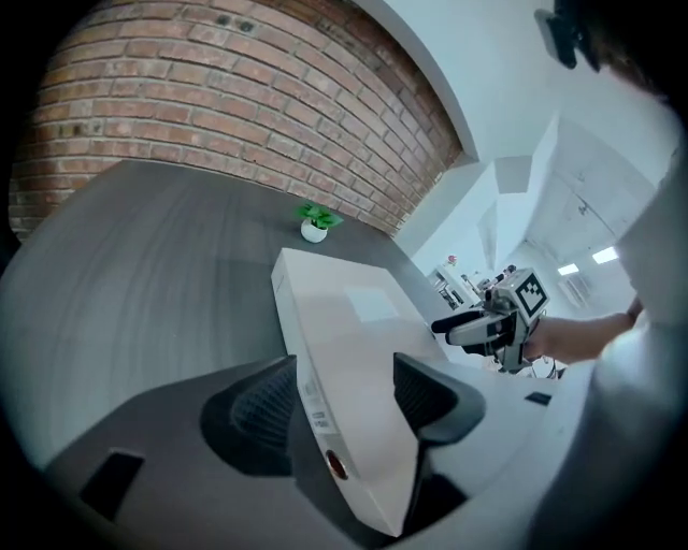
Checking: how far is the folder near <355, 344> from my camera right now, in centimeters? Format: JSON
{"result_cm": 16.3}

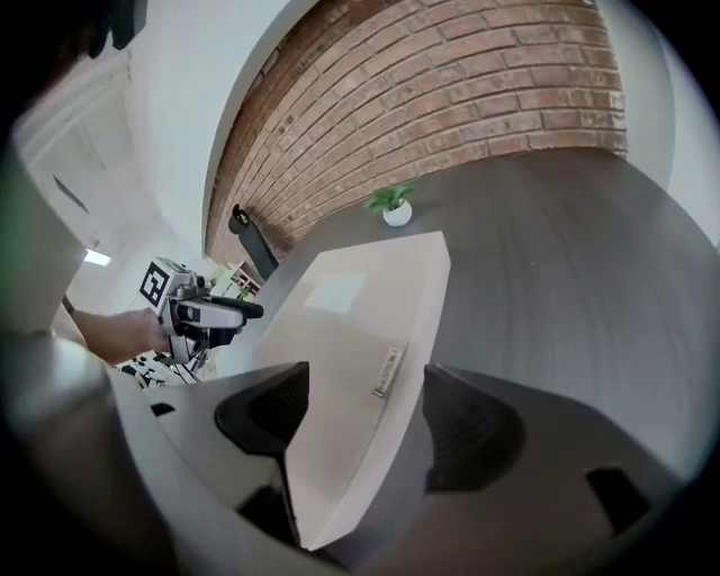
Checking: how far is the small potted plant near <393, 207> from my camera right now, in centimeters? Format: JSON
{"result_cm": 32.9}

